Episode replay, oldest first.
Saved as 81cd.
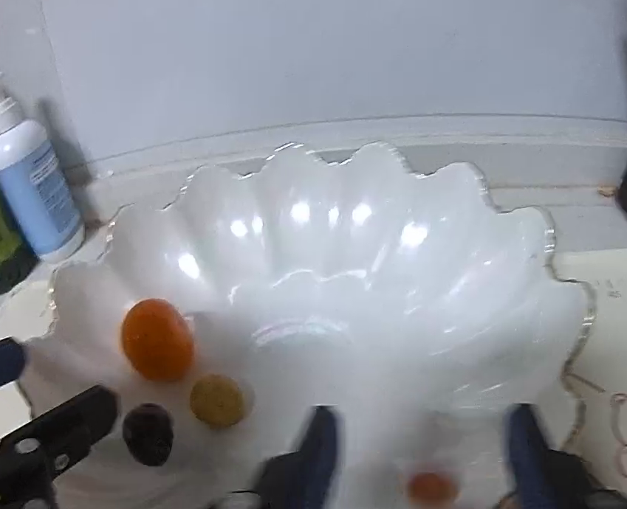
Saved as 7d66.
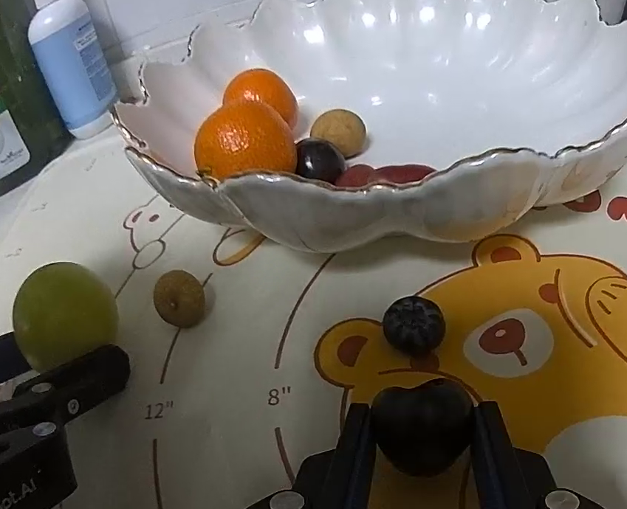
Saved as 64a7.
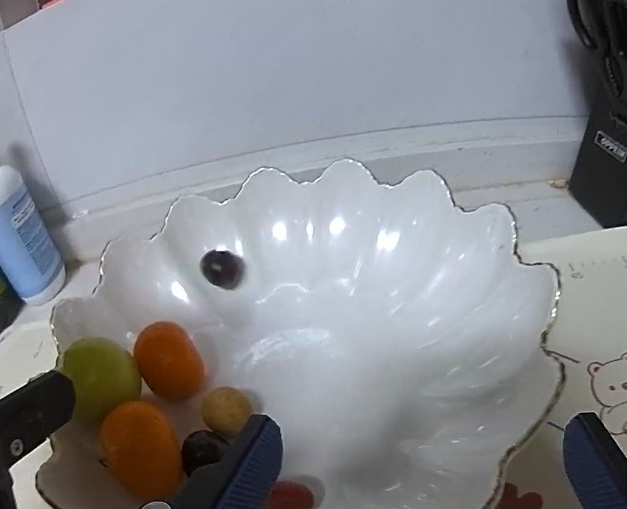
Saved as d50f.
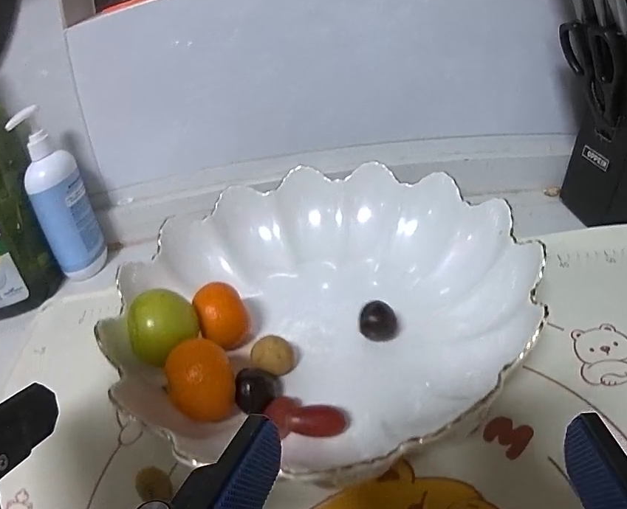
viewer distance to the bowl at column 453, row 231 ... 33 cm.
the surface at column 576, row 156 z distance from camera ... 40 cm.
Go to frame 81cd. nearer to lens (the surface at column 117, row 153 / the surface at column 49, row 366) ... The surface at column 49, row 366.
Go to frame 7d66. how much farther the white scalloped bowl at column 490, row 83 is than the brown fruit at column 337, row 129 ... 5 cm.
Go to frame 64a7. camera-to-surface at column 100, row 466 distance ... 19 cm.
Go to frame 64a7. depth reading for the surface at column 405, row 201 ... 29 cm.
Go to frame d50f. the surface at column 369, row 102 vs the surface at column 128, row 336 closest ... The surface at column 128, row 336.
